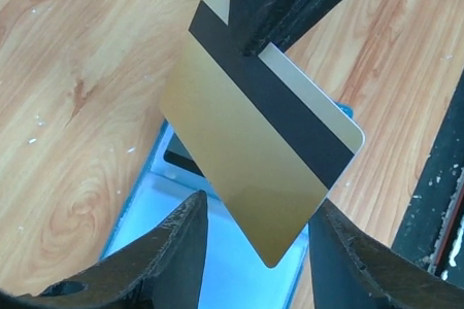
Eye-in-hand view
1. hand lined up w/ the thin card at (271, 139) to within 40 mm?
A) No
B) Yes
B
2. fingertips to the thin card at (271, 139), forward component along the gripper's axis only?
0.008 m
